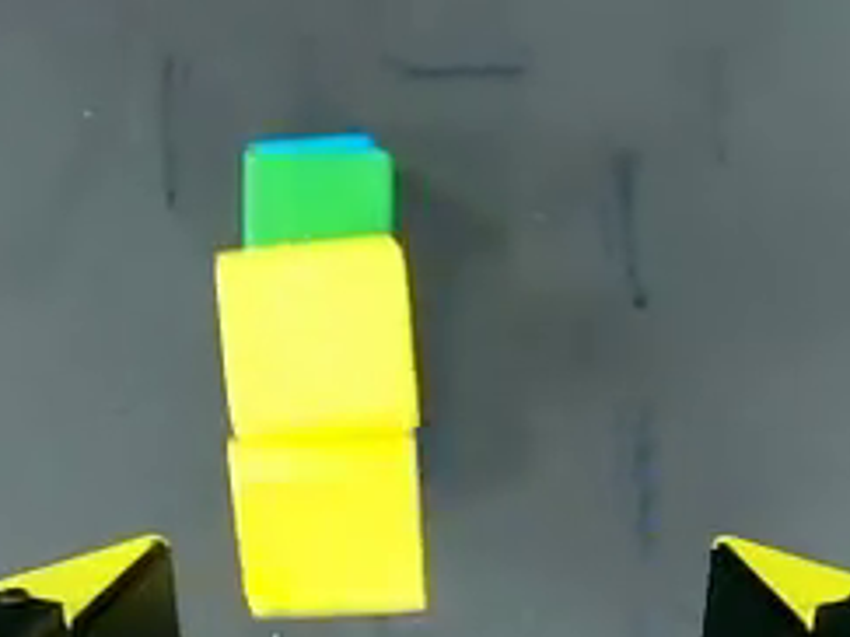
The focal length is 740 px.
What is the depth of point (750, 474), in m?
0.213
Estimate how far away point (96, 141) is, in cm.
19.3
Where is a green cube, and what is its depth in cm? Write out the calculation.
Position in the image: (309, 190)
Edge pixels: (242, 195), (392, 182)
Apparent span = √((392 − 242)² + (195 − 182)²) = 151 px
Actual span ≈ 3.0 cm
Depth = focal length × actual span / apparent span = 740 × 3.0 / 151 = 14.7 cm
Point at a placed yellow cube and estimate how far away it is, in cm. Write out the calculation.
Position in the image: (316, 316)
Edge pixels: (309, 243), (325, 435)
Apparent span = √((325 − 309)² + (435 − 243)²) = 193 px
Actual span ≈ 3.0 cm
Depth = focal length × actual span / apparent span = 740 × 3.0 / 193 = 11.5 cm
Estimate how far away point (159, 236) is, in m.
0.195
